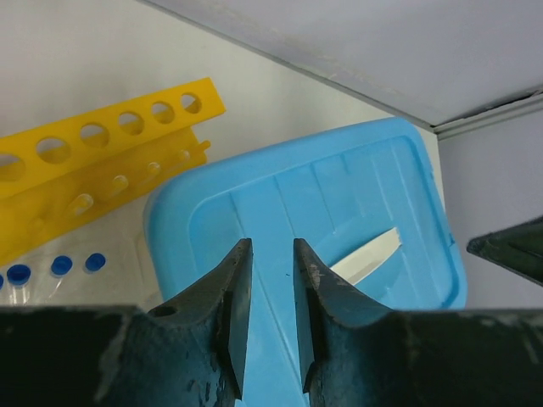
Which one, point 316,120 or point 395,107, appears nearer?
point 316,120

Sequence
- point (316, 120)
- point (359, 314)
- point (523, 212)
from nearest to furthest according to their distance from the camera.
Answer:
point (359, 314) < point (316, 120) < point (523, 212)

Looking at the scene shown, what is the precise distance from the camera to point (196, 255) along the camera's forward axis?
0.203 metres

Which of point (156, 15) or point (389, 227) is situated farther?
point (156, 15)

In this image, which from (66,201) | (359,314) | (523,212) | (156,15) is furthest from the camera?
(523,212)

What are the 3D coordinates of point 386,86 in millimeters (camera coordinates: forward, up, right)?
(678, 241, 226)

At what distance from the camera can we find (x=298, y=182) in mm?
267

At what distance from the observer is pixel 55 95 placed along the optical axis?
0.328 metres

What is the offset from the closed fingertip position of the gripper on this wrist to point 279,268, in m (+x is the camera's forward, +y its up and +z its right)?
(0.094, -0.029, 0.004)

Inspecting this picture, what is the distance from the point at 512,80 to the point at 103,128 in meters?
0.793

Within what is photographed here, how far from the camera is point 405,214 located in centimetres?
35.9

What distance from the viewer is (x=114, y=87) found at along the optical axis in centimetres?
36.6

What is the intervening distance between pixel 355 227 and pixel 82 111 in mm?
301

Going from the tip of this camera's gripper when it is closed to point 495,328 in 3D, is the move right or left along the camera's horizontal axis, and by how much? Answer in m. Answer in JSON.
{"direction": "right", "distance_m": 0.025}

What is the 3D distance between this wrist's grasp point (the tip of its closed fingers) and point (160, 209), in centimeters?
8.3

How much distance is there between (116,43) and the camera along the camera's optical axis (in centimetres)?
37.5

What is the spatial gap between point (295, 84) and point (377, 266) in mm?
362

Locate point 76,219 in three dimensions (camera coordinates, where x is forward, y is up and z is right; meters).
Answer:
(0.316, -0.016, -0.193)

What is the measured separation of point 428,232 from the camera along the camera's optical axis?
1.263 ft

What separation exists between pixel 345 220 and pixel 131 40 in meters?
0.325

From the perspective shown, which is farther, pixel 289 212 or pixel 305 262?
pixel 289 212

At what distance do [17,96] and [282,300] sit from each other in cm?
31.0

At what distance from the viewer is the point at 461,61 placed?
609 mm

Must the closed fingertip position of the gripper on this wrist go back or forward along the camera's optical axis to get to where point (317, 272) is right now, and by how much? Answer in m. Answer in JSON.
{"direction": "back", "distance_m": 0.047}

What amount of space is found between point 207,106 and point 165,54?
0.449ft

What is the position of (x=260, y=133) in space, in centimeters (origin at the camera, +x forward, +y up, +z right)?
(48.8, 10.2, -2.3)

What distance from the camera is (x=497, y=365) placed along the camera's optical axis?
3.1cm
